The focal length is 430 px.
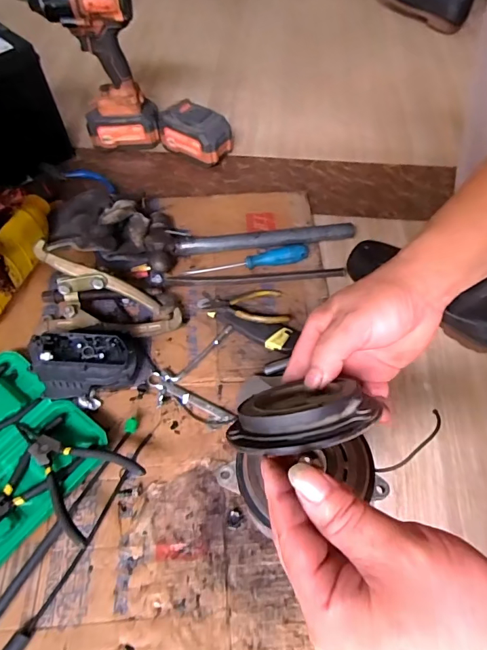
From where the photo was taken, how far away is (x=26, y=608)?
44.7 centimetres

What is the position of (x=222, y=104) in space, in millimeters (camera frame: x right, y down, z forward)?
(-45, -481, 935)

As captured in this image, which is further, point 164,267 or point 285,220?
point 285,220

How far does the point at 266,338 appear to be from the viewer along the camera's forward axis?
1.937 feet

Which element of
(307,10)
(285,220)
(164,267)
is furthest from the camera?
(307,10)

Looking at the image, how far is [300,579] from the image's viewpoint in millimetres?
194

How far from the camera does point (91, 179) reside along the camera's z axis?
0.823 metres

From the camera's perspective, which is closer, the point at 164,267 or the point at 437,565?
the point at 437,565

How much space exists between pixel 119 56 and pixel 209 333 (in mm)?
511

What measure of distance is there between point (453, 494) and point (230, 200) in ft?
1.858

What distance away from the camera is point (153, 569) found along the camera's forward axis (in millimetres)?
466

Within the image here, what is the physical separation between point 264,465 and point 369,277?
158mm

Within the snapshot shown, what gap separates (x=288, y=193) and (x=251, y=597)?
2.032 feet

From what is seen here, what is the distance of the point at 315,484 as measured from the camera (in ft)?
0.677

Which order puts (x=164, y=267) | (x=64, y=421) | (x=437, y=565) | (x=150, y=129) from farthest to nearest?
(x=150, y=129) > (x=164, y=267) > (x=64, y=421) > (x=437, y=565)

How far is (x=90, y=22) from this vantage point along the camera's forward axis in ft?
2.215

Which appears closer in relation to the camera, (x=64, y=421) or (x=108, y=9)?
(x=64, y=421)

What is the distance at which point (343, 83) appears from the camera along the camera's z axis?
1.009 metres

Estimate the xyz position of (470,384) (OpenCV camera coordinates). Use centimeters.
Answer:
(30.8, 8.1, 58.2)

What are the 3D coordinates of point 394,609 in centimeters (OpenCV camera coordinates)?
(5.9, 11.2, 16.9)

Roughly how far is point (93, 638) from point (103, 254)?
506 millimetres

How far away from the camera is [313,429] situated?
0.802 ft

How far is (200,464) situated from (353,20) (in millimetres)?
1269
